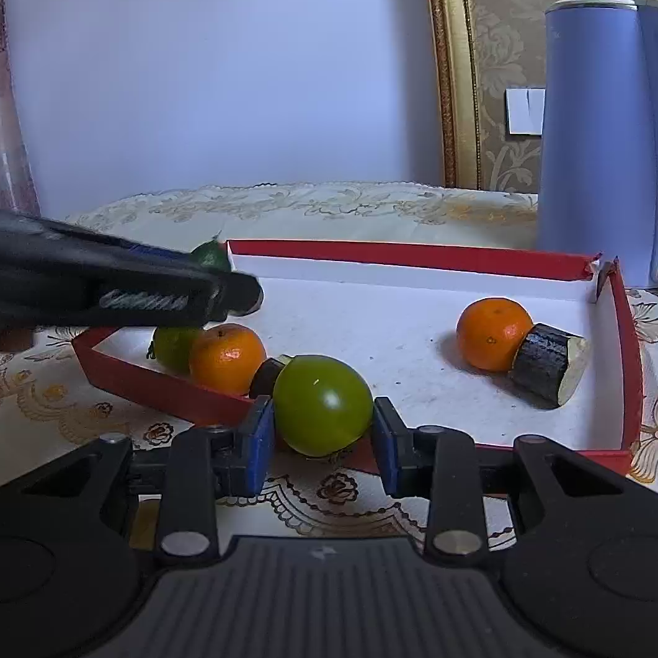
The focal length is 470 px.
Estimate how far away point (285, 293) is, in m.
0.346
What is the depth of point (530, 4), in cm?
59.8
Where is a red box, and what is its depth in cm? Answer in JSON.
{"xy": [325, 289], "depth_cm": 34.0}
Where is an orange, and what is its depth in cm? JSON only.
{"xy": [494, 326], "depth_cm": 21.8}
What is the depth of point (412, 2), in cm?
72.3
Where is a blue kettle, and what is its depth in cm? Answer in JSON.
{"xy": [622, 186], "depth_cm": 26.8}
